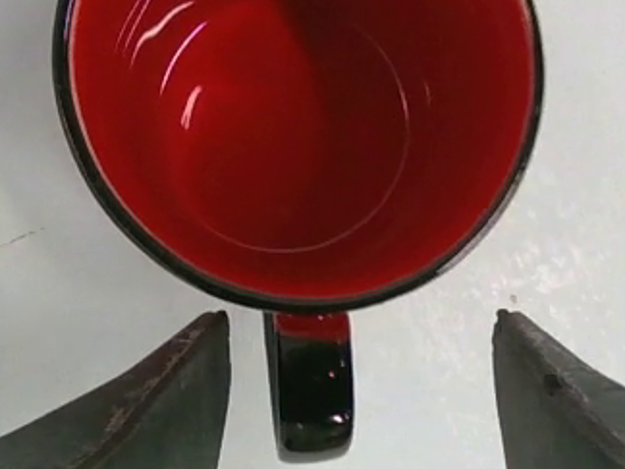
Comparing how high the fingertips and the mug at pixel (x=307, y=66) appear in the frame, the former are lower.
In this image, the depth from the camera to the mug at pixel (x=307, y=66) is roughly 199 mm.
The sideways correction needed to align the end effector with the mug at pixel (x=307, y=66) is 15 mm left.
